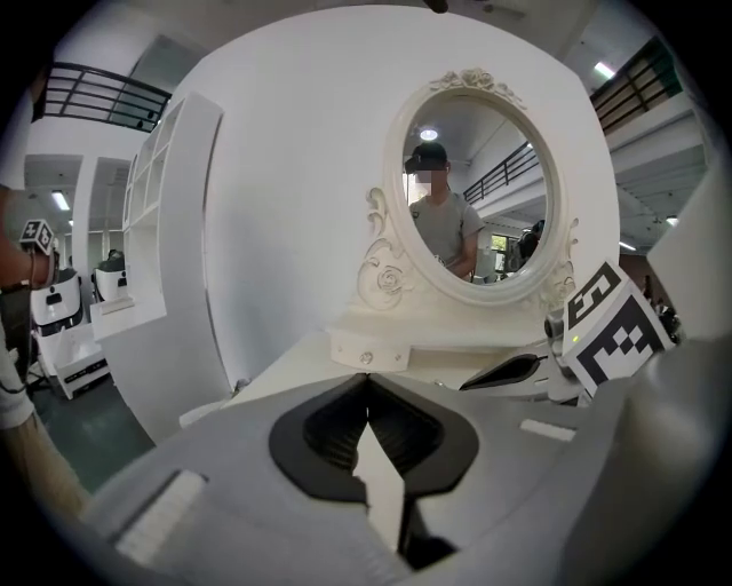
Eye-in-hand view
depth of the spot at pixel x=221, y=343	79 cm.
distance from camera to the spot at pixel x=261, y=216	57 cm.
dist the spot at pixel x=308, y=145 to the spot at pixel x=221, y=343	105 cm.
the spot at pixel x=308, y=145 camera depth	45 cm.
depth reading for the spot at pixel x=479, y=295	38 cm.
